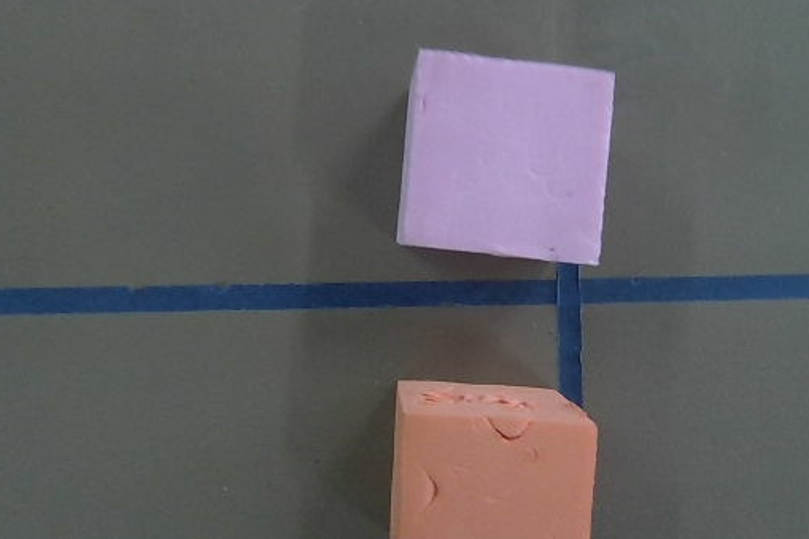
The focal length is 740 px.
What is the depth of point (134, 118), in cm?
26.3
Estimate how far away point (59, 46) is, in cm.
25.9
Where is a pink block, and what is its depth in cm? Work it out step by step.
Location: (507, 135)
Edges: (406, 146), (607, 166)
Apparent size = sqrt((607 - 406)^2 + (166 - 146)^2) = 202 px
Actual size ≈ 6.0 cm
Depth = focal length * actual size / apparent size = 740 * 6.0 / 202 = 22.0 cm
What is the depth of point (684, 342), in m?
0.282
